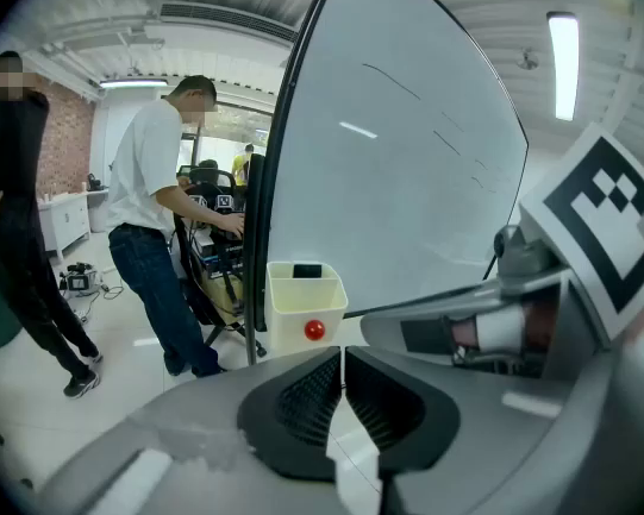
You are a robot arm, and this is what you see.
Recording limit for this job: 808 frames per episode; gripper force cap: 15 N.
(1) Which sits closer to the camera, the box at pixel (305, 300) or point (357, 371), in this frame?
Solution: Point (357, 371)
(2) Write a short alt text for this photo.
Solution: A wrist-camera view of a black gripper in front of a whiteboard, with people standing in a bright room to the left.
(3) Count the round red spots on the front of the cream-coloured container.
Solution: One
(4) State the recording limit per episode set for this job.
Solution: The recording limit is 808 frames per episode.
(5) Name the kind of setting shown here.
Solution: An indoor lab or workshop
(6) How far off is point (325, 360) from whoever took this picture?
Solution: 84 mm
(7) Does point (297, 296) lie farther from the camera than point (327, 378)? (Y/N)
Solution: Y
